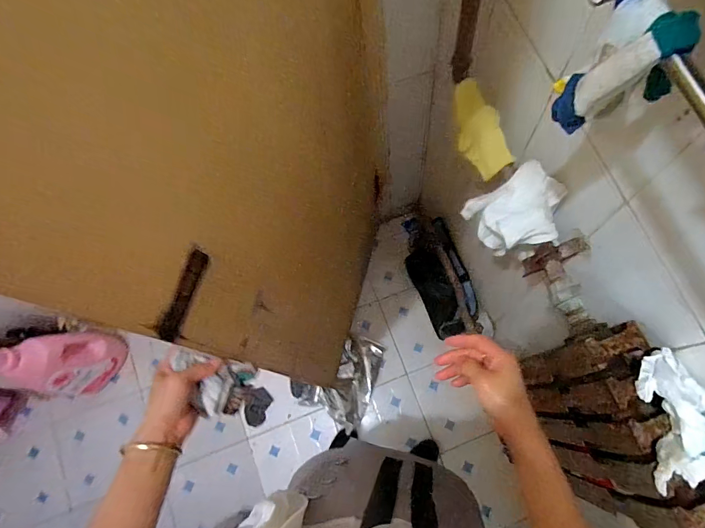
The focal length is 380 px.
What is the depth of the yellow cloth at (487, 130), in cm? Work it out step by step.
Opposite edges: (460, 81), (494, 177)
Actual size: about 17.0 cm
Size in the image = sqrt((494 - 460)^2 + (177 - 81)^2) = 102 px
Distance = focal length * actual size / size in the image = 380 * 17.0 / 102 = 63.3 cm
